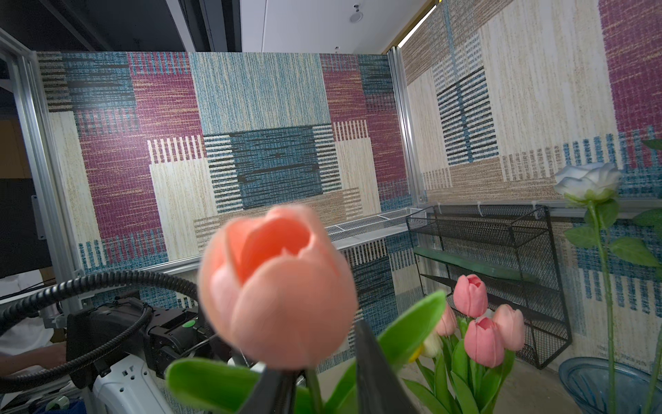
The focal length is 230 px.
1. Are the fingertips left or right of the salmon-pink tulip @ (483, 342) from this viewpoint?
left
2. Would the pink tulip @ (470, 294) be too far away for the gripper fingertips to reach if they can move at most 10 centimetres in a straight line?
yes
